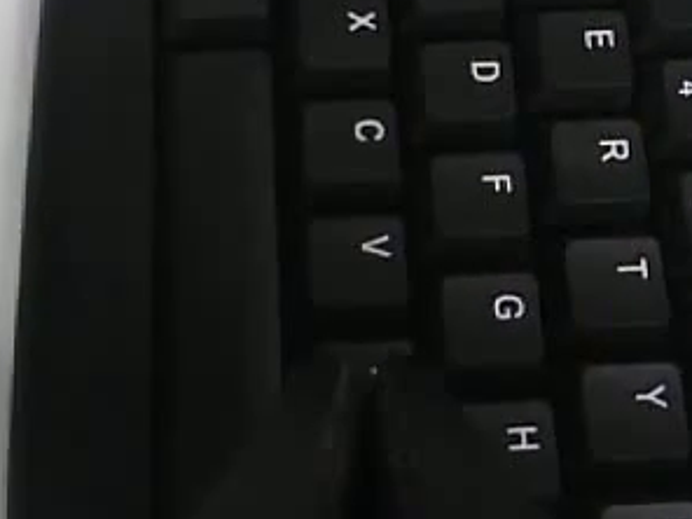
distance from camera to the surface at (216, 241) (millimetres)? The camera sees the surface at (216, 241) at a depth of 170 mm.
Please tell me the depth of the surface at (363, 447) as seen from the camera. Report lengths in millimetres. The camera sees the surface at (363, 447) at a depth of 102 mm.
Say the depth of the surface at (487, 143). Report lengths in millimetres. From the viewpoint of this photo, the surface at (487, 143) is 179 mm away.
